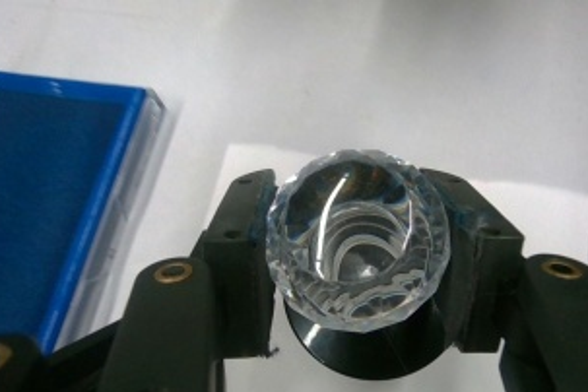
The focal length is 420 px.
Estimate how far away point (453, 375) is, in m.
0.15
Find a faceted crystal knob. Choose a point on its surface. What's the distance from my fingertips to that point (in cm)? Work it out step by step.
Where the fingertips would meet: pixel (343, 215), depth ≈ 10.8 cm
Faceted crystal knob: pixel (359, 243), depth ≈ 9.7 cm
Ahead = object depth - fingertip depth = 9.7 - 10.8 = -1.1 cm
Right of the fingertips ≈ 0.3 cm
Down from the fingertips ≈ 0.7 cm
Total distance = sqrt(ahead^2 + right^2 + down^2) = sqrt((-1.1)^2 + 0.3^2 + 0.7^2) = 1.3 cm
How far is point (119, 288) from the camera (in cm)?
17.0
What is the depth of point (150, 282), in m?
0.07
